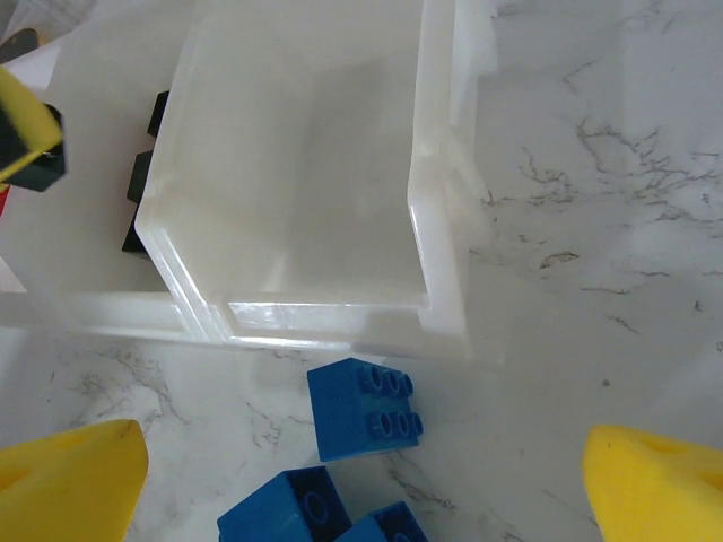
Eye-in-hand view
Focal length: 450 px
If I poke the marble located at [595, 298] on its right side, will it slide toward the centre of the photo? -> yes
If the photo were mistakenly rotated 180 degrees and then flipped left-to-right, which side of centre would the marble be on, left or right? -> right
